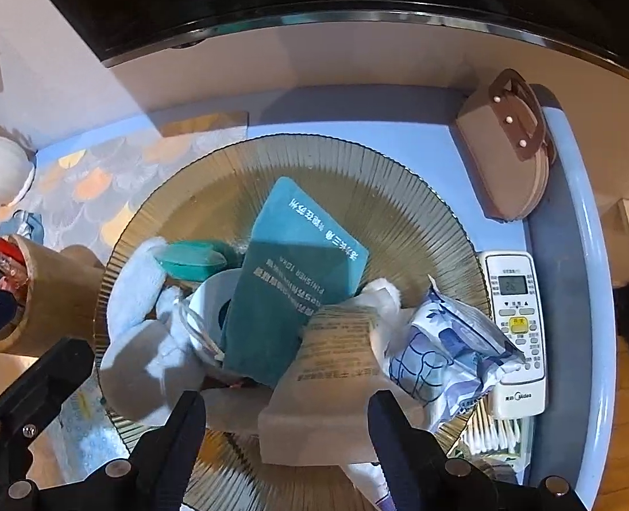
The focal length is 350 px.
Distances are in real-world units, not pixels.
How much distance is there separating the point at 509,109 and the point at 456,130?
84 millimetres

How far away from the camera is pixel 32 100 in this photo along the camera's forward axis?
31.0cm

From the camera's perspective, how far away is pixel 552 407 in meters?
0.20

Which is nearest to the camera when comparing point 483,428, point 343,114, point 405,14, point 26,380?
point 26,380

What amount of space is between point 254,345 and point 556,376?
0.22 m

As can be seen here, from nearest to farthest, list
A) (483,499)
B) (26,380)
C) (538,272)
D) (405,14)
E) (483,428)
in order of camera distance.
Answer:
(483,499), (26,380), (405,14), (483,428), (538,272)

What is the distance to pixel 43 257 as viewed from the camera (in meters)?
0.20

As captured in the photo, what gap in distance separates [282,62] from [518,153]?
234 mm

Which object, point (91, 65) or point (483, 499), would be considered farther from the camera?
point (91, 65)

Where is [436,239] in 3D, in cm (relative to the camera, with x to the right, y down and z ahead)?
(8.4, -1.3, 23.4)

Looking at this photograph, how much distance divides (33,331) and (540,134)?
1.233 feet

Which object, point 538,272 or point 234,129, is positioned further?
point 234,129

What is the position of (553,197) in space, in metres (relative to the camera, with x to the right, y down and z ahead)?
(0.184, -0.051, 0.227)

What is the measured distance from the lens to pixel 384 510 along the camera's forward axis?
6.22 inches

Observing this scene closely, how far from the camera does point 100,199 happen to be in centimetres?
33.6

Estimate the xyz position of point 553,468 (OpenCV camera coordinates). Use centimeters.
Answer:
(18.2, 14.4, 18.1)

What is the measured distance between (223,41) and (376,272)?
25.8 cm

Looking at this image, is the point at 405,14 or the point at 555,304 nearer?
the point at 405,14

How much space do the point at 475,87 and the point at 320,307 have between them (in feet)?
0.96

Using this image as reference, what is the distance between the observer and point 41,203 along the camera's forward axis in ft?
1.17

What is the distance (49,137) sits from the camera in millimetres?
384

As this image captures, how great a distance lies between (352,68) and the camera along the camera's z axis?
32.6 cm

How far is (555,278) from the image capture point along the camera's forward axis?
22.8 cm
